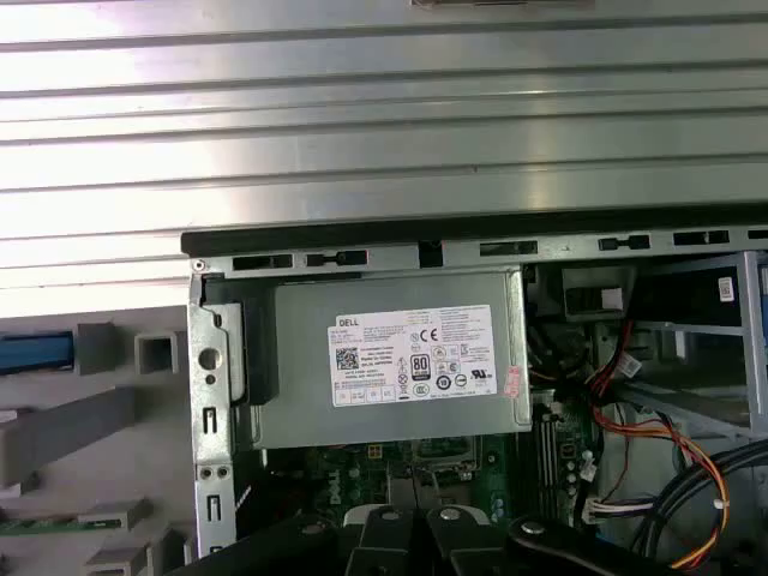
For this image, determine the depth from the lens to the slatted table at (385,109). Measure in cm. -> 38.5 centimetres
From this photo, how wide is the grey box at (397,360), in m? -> 0.076 metres
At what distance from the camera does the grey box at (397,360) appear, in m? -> 0.222 metres
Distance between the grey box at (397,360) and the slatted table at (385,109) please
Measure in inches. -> 9.6 inches
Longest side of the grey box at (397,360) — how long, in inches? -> 4.6 inches
